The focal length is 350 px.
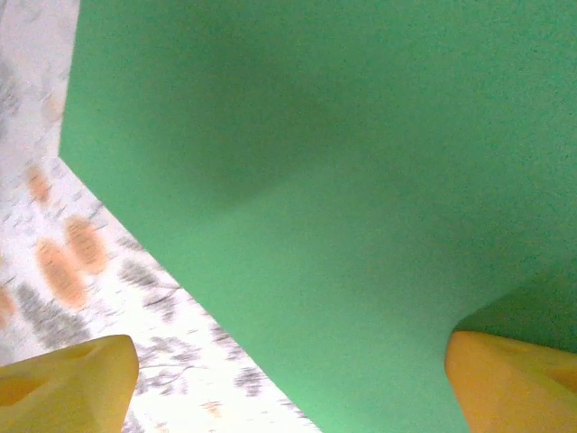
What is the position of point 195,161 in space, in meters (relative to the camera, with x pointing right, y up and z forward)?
(-0.031, 0.017, 0.113)

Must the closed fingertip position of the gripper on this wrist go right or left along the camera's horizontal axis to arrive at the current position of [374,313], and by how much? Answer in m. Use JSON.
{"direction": "right", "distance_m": 0.022}

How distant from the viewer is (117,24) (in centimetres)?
10.8

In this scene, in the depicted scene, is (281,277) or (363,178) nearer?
(363,178)

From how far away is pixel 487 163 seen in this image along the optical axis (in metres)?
0.073

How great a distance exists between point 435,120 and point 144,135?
9.3 cm

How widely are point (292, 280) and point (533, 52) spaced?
81 mm

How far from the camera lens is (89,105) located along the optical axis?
12.9 centimetres

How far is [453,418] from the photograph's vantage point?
0.326 feet

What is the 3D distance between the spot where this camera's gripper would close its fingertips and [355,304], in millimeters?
22

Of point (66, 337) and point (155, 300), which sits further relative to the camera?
point (66, 337)

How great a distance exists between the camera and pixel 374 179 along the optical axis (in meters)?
0.086

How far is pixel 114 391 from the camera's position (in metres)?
0.081

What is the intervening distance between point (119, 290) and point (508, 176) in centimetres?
16.3

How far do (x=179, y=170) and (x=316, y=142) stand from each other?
5.2 cm

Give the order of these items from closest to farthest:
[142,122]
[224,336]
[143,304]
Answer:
[142,122] < [224,336] < [143,304]

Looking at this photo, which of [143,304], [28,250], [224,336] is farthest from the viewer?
[28,250]

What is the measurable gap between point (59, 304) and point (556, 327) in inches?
9.34

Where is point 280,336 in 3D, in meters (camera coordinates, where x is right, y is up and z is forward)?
(-0.004, -0.042, 0.122)

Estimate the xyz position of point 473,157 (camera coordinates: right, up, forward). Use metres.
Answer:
(0.038, 0.012, 0.073)

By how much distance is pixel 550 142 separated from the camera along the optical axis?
6.6cm

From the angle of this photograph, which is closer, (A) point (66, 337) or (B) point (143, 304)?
(B) point (143, 304)

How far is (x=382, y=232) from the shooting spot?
3.53 inches

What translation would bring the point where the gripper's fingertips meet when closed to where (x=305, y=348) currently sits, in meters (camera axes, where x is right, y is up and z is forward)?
(0.004, -0.009, 0.025)

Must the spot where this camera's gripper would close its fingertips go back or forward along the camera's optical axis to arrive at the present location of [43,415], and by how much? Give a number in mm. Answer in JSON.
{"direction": "back", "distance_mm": 34}

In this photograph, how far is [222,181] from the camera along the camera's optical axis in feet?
0.361
